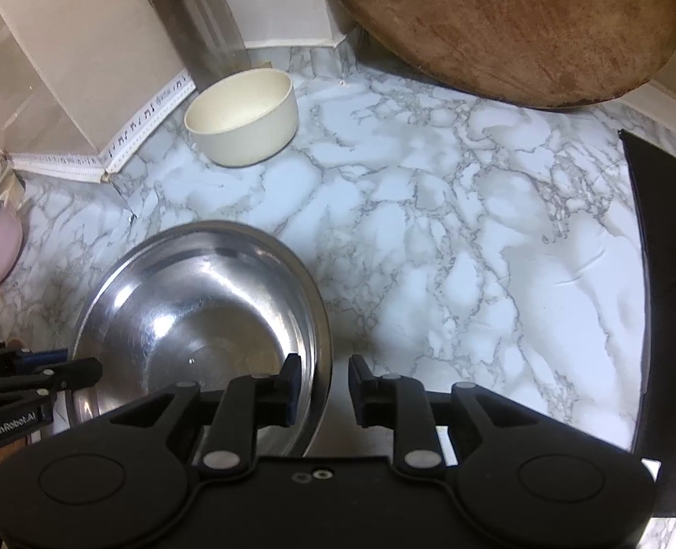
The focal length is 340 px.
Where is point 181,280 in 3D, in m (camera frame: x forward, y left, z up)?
(0.196, 0.096, -0.003)

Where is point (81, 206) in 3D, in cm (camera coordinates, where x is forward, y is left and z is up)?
(35.2, 33.5, 9.2)

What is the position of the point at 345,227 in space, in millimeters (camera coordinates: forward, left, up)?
(269, -6, 37)

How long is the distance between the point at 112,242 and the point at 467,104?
1.367 ft

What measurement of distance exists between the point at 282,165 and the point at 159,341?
200mm

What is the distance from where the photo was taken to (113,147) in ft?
0.910

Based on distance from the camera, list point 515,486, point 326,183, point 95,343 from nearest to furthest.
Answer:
point 515,486 < point 95,343 < point 326,183

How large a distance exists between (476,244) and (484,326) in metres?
0.065

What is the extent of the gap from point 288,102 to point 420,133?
0.429ft

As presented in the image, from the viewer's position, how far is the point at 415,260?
0.247m

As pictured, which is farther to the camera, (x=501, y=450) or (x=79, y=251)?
(x=79, y=251)

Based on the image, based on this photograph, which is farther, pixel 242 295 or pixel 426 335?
pixel 426 335

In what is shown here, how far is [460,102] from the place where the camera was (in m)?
0.334

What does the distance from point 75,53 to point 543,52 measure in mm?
451

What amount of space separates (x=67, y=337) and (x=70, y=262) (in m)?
0.099

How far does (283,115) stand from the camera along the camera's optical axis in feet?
0.941

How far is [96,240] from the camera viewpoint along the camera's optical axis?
0.314m

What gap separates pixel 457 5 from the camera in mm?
241

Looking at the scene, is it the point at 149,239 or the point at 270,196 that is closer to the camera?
the point at 149,239

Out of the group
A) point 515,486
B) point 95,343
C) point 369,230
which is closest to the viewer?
point 515,486

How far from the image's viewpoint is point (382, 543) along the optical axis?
0.122 feet

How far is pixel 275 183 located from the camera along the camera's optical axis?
0.997ft

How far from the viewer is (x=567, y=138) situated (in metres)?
0.292
